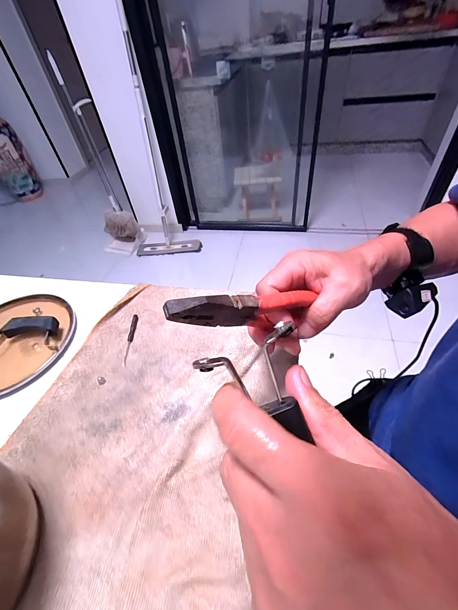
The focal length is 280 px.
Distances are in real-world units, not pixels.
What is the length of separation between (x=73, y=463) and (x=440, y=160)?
1.949 m

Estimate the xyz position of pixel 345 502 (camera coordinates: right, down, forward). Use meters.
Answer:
(0.042, 0.071, 0.100)

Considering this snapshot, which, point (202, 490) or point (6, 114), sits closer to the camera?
point (202, 490)

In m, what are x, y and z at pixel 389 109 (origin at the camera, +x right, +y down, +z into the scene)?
(1.200, -1.465, 2.071)

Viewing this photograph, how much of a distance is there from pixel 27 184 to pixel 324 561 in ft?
9.233

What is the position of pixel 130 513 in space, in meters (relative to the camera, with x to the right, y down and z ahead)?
(-0.088, 0.185, 0.247)

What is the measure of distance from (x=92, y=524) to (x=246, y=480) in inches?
8.28

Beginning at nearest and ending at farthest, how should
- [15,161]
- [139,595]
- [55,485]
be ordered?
[139,595] < [55,485] < [15,161]

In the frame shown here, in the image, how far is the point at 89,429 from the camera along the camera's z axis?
304mm

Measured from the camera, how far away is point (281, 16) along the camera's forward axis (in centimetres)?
179.6

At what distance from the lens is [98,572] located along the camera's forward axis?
22.3 cm

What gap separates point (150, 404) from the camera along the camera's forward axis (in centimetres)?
31.6

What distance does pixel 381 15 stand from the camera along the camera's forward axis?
1857 millimetres

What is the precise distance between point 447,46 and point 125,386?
8.901 feet

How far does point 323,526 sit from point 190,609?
0.631 ft

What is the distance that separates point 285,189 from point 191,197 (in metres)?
0.662

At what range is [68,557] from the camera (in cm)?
23.1

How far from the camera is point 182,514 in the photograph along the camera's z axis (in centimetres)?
24.6

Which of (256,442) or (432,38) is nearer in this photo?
(256,442)

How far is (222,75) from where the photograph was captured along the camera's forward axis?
123.4cm

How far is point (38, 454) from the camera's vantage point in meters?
0.290

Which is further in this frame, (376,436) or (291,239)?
(291,239)

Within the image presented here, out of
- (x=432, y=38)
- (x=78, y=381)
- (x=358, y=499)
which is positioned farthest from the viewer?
(x=432, y=38)
